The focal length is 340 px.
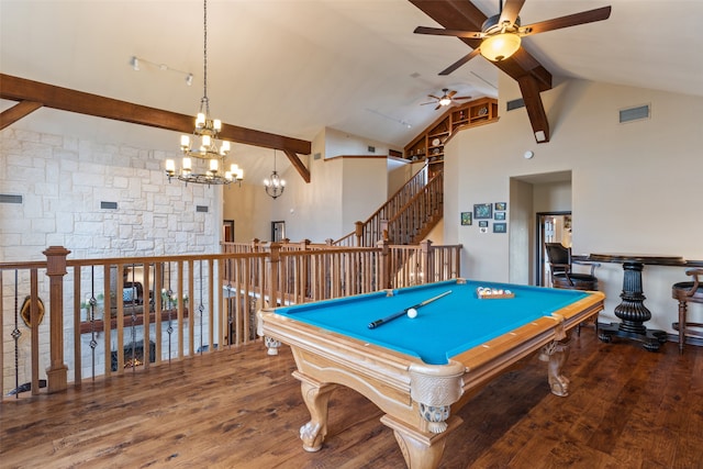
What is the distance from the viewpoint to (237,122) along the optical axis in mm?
8172

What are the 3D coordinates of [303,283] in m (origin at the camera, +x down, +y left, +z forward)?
(0.61, 0.59, 4.20)

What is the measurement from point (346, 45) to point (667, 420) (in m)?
6.95

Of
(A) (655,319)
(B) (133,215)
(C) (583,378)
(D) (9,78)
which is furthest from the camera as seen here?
(B) (133,215)

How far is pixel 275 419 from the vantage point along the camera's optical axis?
2182 millimetres

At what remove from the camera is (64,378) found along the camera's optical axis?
2592mm

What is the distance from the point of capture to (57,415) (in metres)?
2.21

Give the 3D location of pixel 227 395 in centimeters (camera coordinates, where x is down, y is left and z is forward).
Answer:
(117, 90, 248)

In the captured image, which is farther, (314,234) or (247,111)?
(314,234)

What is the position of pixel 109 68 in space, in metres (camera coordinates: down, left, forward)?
(-2.84, 4.15, 5.85)

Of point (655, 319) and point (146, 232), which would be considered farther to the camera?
point (146, 232)

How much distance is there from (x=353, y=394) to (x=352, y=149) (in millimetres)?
8764

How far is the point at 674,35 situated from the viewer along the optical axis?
276cm

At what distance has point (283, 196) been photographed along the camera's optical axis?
36.0 ft

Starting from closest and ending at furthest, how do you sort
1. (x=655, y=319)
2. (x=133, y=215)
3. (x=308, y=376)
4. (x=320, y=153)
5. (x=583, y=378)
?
(x=308, y=376), (x=583, y=378), (x=655, y=319), (x=133, y=215), (x=320, y=153)

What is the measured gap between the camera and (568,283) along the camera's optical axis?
14.5 feet

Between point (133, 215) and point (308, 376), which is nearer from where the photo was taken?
point (308, 376)

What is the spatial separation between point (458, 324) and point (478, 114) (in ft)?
35.4

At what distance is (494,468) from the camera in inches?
67.9

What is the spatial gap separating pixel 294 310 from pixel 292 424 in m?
0.73

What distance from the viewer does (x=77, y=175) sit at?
22.2ft

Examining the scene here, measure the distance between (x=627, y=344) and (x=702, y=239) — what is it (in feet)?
5.41

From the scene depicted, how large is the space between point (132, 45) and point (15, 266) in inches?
184
